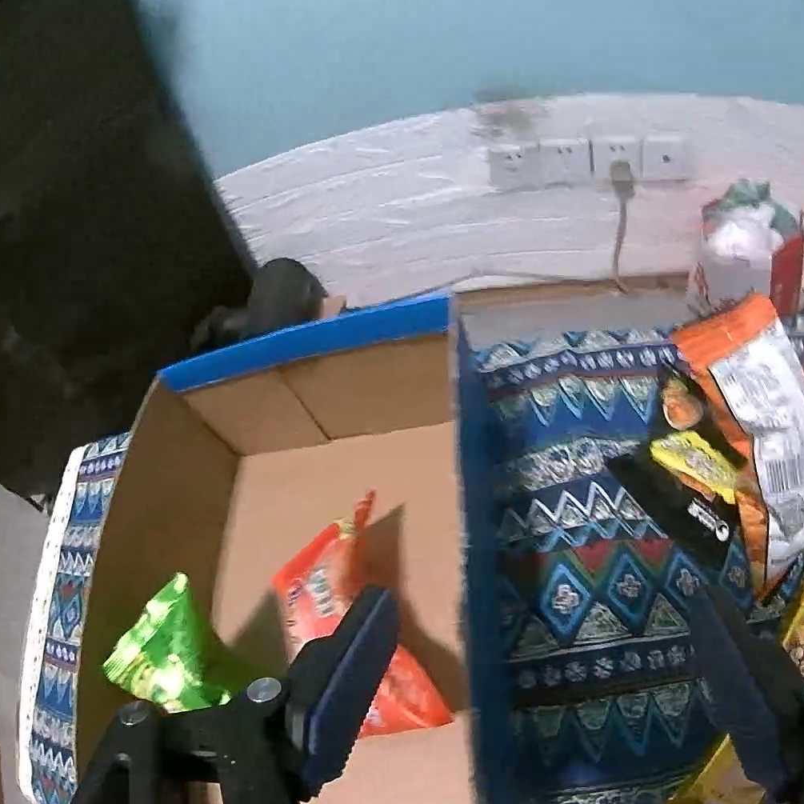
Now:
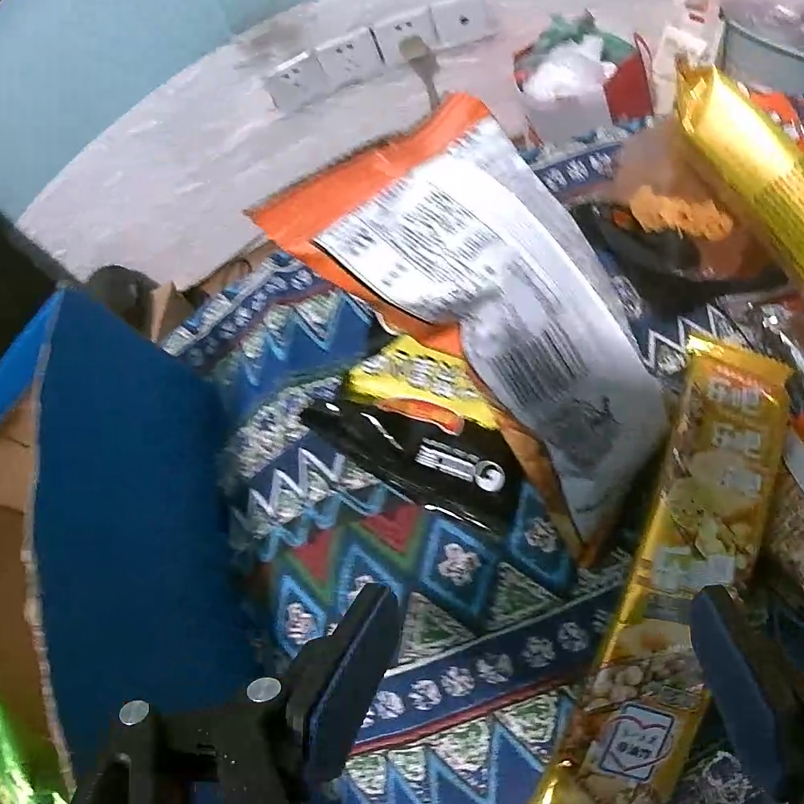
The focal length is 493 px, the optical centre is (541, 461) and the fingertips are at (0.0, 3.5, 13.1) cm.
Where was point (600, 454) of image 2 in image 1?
[797, 529]
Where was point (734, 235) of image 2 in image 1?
out of view
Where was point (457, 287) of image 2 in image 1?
[768, 420]
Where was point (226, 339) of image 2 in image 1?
[513, 382]
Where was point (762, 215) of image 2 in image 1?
out of view
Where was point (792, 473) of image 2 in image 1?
out of view
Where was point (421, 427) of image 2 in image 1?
[689, 491]
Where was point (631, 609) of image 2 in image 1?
[801, 616]
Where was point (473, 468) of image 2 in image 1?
[715, 523]
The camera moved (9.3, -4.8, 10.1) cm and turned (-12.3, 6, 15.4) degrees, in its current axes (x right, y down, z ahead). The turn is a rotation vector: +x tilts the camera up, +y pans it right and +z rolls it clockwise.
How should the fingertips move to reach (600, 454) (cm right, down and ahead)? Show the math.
Match in image 1: (797, 529)
Lens distortion: too large to triangulate
Depth: about 15.1 cm
Right of the camera = (x - centre x) * depth / focal length = (600 - 541) * 15.1 / 493 = 1.8 cm
Down from the camera = (y - centre y) * depth / focal length = (454 - 461) * 15.1 / 493 = -0.2 cm
From the fingertips = (right, down, depth) - fingertips = (1.8, -0.2, 15.1) - (0.0, 3.5, 13.1) = (1.8, -3.7, 2.0) cm
Between the fingers? no
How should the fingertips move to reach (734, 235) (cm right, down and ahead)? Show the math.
Match in image 1: out of view, so can't triangulate
Depth: about 16.5 cm
Right of the camera: about 7.5 cm
Down from the camera: about -8.7 cm
From the fingertips = (right, down, depth) - fingertips = (7.5, -8.7, 16.5) - (0.0, 3.5, 13.1) = (7.5, -12.2, 3.4) cm
Between the fingers? no
